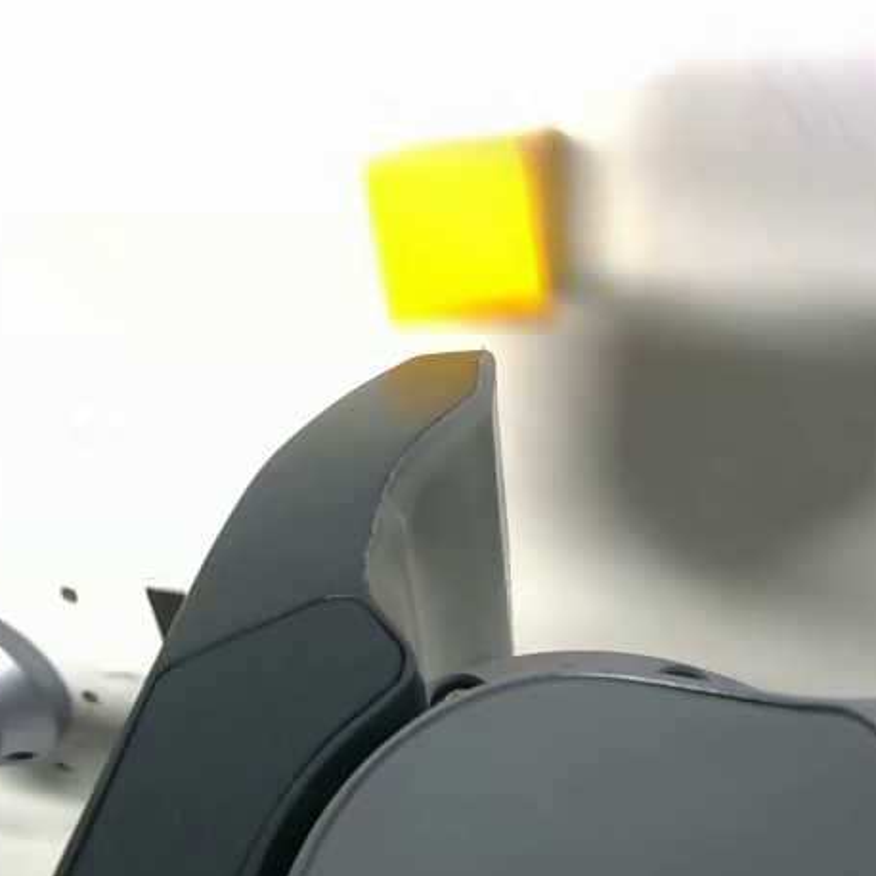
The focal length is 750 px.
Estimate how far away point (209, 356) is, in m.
0.251
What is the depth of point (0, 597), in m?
0.336
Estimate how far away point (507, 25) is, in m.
0.185
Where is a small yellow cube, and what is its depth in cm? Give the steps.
Pixel: (467, 226)
Edges: (461, 143), (483, 321)
Size in pixels = √((483 - 461)² + (321 - 143)²) = 179 px
Physical size ≈ 4.2 cm
Distance = focal length × physical size / size in pixels = 750 × 4.2 / 179 = 17.6 cm
